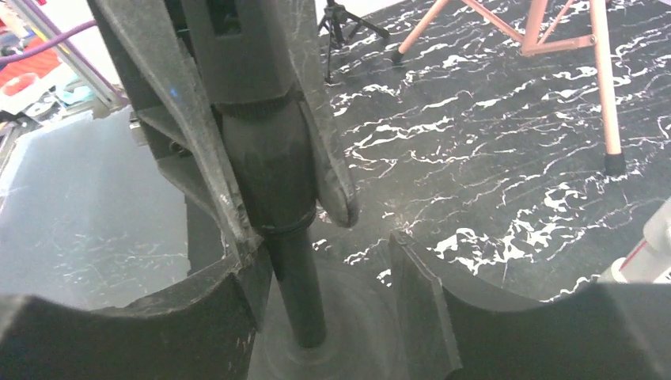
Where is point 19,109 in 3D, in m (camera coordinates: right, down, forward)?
(-0.734, -0.194, 0.787)

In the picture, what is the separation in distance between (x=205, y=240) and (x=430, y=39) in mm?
539

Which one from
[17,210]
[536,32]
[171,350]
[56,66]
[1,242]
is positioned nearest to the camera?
[171,350]

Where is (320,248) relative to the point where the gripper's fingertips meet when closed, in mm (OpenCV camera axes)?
(-19, 52, 292)

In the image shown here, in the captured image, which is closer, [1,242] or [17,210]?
[1,242]

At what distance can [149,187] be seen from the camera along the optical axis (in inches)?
23.09

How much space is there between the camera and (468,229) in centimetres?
40.9

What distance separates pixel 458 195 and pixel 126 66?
0.397 meters

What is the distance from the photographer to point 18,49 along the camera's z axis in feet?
3.248

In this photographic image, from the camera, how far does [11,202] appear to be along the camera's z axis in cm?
65.4

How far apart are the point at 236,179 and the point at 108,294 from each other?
49.7cm

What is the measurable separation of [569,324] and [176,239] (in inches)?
20.99

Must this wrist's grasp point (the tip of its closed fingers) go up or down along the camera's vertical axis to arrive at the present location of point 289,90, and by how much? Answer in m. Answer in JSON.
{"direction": "up", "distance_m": 0.046}

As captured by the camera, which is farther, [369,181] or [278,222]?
[369,181]

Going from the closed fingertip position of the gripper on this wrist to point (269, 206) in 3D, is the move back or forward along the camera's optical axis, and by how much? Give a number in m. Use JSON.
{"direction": "back", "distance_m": 0.048}

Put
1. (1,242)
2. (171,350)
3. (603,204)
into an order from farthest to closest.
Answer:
(1,242) > (603,204) > (171,350)

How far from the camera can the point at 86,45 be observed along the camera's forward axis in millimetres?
708

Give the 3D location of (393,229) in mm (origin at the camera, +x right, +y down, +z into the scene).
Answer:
(72, 46, 433)

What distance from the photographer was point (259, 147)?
0.090 m

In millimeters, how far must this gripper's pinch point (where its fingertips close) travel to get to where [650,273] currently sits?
280

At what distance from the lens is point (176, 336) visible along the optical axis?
6.1 cm

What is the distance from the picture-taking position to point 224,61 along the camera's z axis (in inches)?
3.16

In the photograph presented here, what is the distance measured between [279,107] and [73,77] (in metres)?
0.901

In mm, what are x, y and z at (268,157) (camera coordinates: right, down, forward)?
(-18, -9, 92)

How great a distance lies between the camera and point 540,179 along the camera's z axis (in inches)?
16.77

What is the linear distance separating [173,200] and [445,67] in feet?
1.669

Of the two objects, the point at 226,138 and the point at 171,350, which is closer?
the point at 171,350
